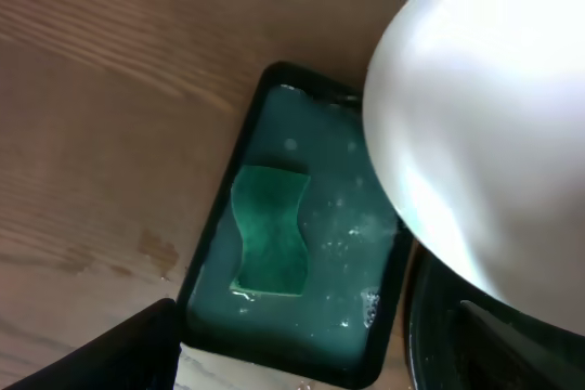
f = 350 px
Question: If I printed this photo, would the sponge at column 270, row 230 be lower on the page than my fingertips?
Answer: No.

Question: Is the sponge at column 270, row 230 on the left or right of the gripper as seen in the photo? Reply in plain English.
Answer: The sponge at column 270, row 230 lies to the gripper's left.

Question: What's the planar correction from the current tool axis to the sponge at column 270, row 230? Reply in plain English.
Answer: In the gripper's own frame, pointing the fingers straight at the sponge at column 270, row 230 calls for a shift of 4 cm to the left and 10 cm down.

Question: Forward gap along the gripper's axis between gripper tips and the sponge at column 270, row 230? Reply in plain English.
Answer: Moving straight along its axis, the tool tip reaches the level of the sponge at column 270, row 230 after 20 cm.

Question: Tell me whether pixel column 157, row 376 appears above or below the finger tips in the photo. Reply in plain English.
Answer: In the photo, pixel column 157, row 376 is below the finger tips.

